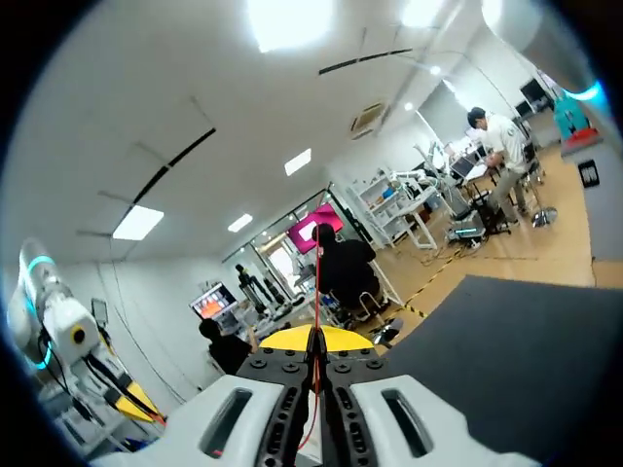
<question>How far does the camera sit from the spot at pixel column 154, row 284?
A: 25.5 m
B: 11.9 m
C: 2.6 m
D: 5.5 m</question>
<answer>C</answer>
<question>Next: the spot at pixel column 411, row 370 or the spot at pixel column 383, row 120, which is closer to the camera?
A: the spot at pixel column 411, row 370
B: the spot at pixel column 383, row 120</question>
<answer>A</answer>
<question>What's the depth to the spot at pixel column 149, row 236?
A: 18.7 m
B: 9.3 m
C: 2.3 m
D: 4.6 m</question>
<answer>C</answer>
